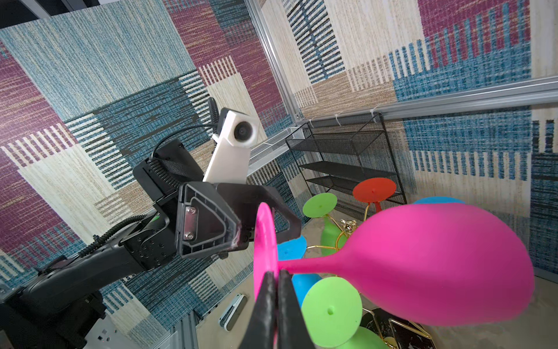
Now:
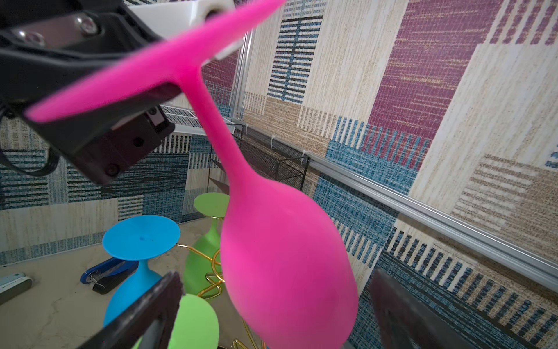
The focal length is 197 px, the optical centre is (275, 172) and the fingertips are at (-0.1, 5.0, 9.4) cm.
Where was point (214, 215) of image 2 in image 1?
[322, 214]
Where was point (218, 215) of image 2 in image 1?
[325, 213]
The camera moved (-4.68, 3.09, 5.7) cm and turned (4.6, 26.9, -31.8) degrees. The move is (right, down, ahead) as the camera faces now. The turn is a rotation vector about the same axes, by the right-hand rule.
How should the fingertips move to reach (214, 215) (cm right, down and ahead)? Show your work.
In image 1: (322, 214)
Lens distortion: small, but non-square pixels can throw off triangulation
Depth by eye ≈ 31.3 cm
Right of the camera ≈ -9.8 cm
Down from the camera ≈ 6.4 cm
From the fingertips = (right, down, depth) - fingertips = (-9.8, 6.4, 31.3) - (-0.1, 5.0, 9.4) = (-9.7, 1.4, 21.9) cm
Between the fingers? no
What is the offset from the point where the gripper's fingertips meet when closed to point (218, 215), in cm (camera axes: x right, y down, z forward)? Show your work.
In image 1: (325, 213)
Lens distortion: small, but non-square pixels can throw off triangulation
Depth by eye ≈ 31.3 cm
Right of the camera ≈ -9.2 cm
Down from the camera ≈ 6.5 cm
From the fingertips = (right, down, depth) - fingertips = (-9.2, 6.5, 31.3) - (-0.1, 5.0, 9.4) = (-9.1, 1.5, 21.9) cm
Between the fingers? no
